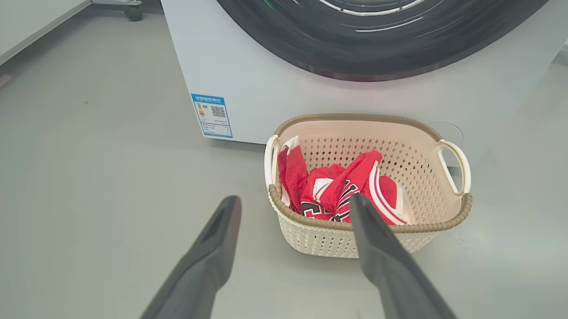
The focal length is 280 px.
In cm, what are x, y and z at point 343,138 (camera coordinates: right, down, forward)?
(11.2, -3.8, 51.2)

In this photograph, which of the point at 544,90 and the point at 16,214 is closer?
the point at 16,214

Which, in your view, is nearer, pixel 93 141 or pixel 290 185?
pixel 290 185

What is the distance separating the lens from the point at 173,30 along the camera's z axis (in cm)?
48.7

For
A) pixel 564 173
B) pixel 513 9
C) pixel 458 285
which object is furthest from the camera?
pixel 564 173

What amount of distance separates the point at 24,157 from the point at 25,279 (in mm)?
272

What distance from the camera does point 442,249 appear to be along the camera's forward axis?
458mm

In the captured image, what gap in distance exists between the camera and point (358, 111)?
519 millimetres

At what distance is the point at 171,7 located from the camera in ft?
1.510

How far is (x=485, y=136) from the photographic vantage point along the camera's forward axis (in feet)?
1.660

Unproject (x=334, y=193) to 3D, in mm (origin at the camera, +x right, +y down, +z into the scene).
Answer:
(80, 52, 424)

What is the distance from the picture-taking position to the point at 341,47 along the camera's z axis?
1.363 ft

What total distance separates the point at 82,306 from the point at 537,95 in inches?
45.69

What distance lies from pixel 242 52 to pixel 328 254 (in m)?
0.366

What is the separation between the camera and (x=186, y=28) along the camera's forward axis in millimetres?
480

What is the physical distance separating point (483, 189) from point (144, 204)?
0.651 meters

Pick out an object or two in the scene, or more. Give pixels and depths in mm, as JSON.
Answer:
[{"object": "washing machine", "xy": [244, 68], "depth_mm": 507}]

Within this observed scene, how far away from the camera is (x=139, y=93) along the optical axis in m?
0.699
